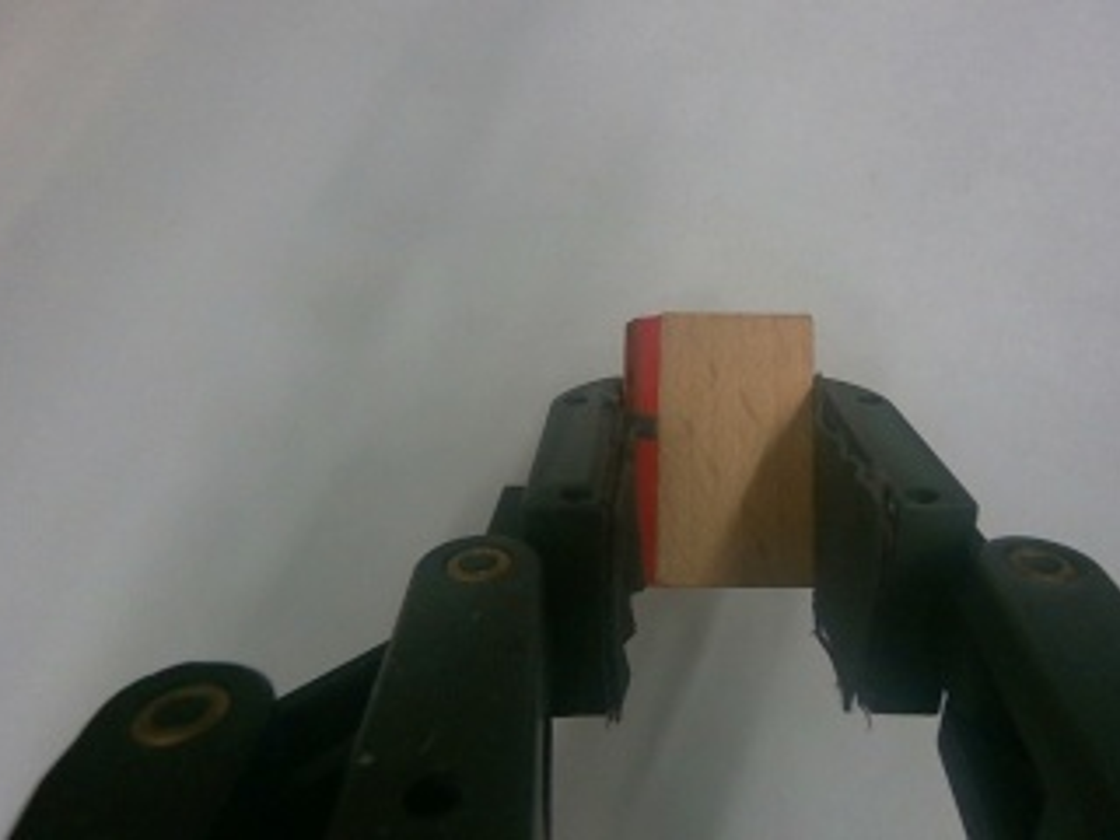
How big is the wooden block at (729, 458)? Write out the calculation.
True size ≈ 3.0 cm
Opposite edges: (727, 587), (732, 317)
Apparent size = √((732 - 727)² + (587 - 317)²) = 270 px
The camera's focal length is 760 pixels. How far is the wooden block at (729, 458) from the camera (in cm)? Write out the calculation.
Depth = focal length · true size / apparent size = 760 · 3.0 / 270 = 8.4 cm
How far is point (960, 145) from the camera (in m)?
0.15
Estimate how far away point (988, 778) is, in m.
0.06
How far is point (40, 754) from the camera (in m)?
0.13
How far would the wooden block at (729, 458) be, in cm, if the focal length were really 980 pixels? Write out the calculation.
Depth = focal length · true size / apparent size = 980 · 3.0 / 270 = 10.9 cm
